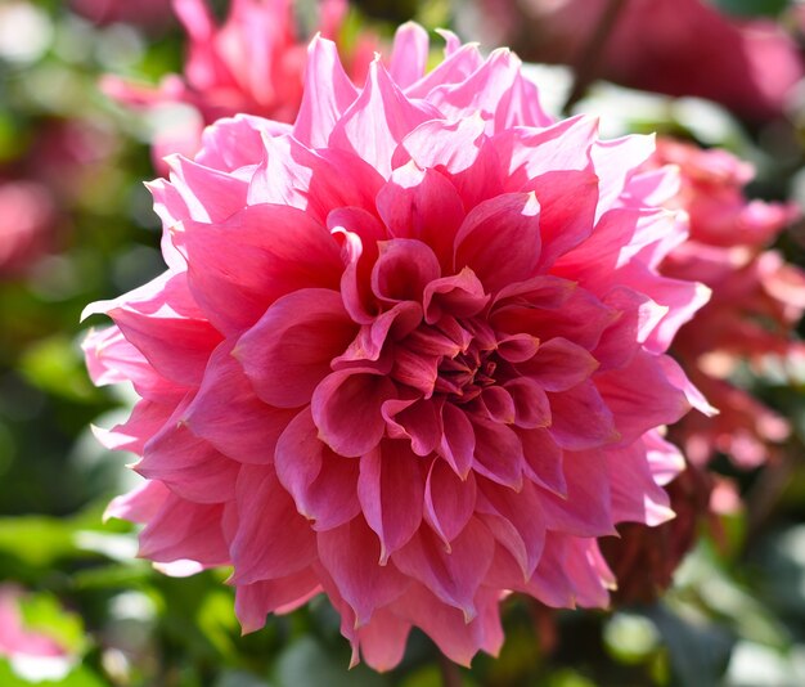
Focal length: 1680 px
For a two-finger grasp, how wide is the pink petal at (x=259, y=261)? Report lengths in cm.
2.6 cm.

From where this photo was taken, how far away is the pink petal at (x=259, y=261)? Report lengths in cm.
41.2 cm.

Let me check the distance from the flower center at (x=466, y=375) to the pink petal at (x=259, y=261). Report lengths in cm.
6.0 cm.

